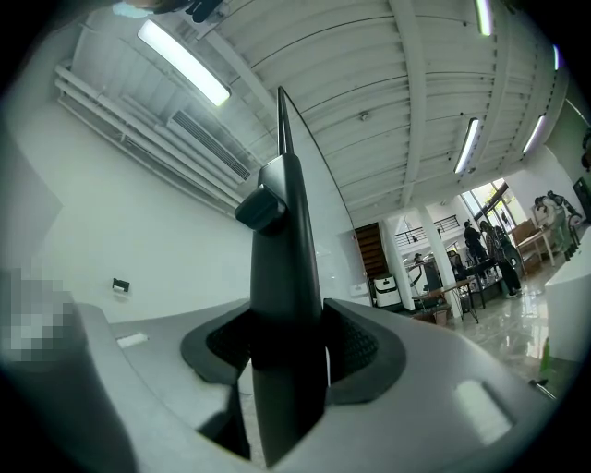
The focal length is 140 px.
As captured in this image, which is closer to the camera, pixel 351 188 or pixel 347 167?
pixel 347 167

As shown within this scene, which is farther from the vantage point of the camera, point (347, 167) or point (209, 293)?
point (347, 167)

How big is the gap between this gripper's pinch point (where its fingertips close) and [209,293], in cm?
198.9

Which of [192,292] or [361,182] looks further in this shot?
[361,182]

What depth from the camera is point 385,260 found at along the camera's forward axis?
3.881 metres

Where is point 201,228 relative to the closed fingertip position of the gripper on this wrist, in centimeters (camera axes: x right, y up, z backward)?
(-131.5, 10.8, -169.4)

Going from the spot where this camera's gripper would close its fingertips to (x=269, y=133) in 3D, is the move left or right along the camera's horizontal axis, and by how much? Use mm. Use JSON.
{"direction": "left", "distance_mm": 286}

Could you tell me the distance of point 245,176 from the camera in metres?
1.794

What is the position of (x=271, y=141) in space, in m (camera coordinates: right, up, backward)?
(-0.282, 1.155, -1.576)

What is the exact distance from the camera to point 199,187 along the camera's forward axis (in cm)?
182.4

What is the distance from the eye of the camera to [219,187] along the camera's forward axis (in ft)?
5.927

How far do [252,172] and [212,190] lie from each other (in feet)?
2.137

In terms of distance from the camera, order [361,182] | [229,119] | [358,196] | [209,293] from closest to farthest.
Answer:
1. [229,119]
2. [209,293]
3. [361,182]
4. [358,196]

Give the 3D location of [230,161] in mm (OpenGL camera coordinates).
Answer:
(-805, 915, -1582)

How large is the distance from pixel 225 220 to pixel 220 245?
47.5 centimetres

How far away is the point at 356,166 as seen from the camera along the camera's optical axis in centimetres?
200.5

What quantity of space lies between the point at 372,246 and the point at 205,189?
4.396 metres

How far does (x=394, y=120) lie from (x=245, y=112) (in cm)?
186.4

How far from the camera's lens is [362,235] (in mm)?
3807

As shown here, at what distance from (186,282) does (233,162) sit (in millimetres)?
1606

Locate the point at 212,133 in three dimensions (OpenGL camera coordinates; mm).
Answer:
(-982, 1211, -1347)

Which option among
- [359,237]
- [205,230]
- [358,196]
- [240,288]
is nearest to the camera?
[205,230]

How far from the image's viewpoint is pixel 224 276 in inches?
74.40

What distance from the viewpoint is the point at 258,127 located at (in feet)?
4.539

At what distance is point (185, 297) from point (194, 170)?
1560 millimetres

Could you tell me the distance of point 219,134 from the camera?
4.516 feet

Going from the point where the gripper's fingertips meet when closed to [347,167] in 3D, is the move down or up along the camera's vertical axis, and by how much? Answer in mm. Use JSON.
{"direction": "up", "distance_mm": 1090}
